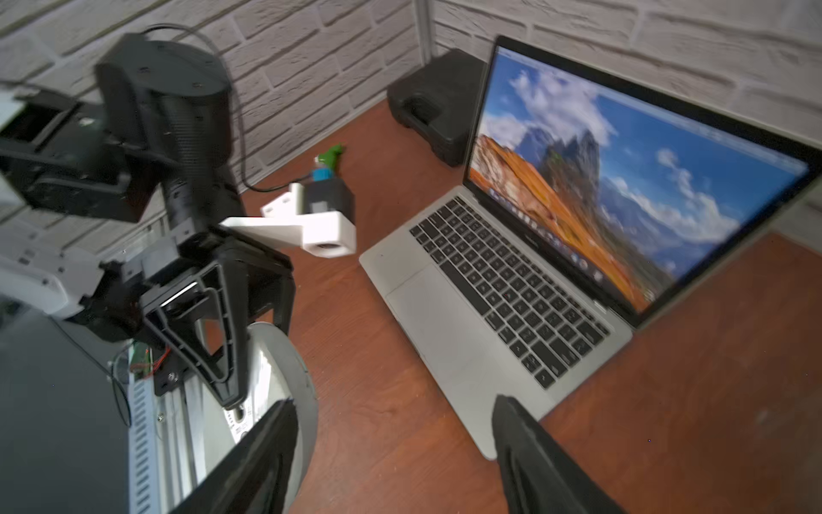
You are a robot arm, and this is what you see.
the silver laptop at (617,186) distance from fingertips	310 millimetres
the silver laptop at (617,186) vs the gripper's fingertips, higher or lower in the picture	higher
